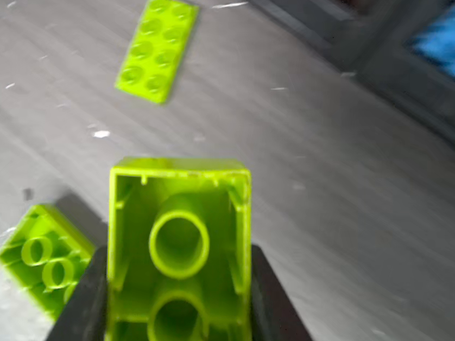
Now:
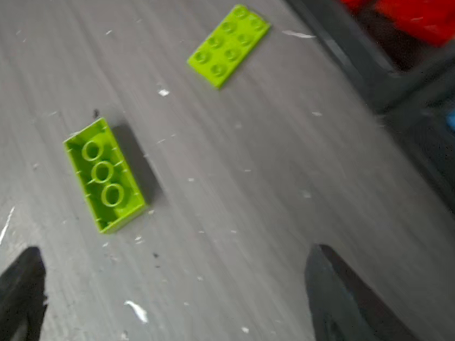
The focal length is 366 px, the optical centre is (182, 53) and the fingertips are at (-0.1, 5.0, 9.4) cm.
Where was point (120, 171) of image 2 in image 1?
[78, 262]
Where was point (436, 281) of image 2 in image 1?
out of view
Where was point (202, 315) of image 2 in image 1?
out of view
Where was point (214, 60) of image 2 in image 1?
[146, 74]
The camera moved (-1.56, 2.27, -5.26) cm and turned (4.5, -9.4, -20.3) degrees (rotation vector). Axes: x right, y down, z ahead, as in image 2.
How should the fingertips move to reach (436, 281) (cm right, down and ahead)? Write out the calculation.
Match in image 1: out of view, so can't triangulate
Depth ≈ 21.3 cm
Right of the camera ≈ 14.9 cm
Down from the camera ≈ 12.5 cm
Offset = (right, down, depth) - fingertips = (14.9, 12.5, 21.3) - (-0.1, 5.0, 9.4) = (15.0, 7.5, 11.9) cm
Between the fingers? no
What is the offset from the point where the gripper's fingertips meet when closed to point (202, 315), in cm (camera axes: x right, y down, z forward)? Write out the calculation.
Match in image 1: out of view, so can't triangulate
Depth ≈ 22.1 cm
Right of the camera ≈ 1.3 cm
Down from the camera ≈ 14.8 cm
Offset = (right, down, depth) - fingertips = (1.3, 14.8, 22.1) - (-0.1, 5.0, 9.4) = (1.4, 9.8, 12.7) cm
Between the fingers? no
